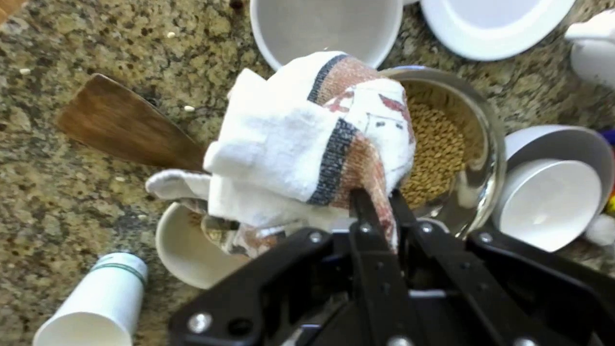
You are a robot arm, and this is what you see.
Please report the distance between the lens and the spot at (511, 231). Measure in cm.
43.4
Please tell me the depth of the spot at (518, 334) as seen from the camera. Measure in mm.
72
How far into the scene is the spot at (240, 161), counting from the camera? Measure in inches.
6.3
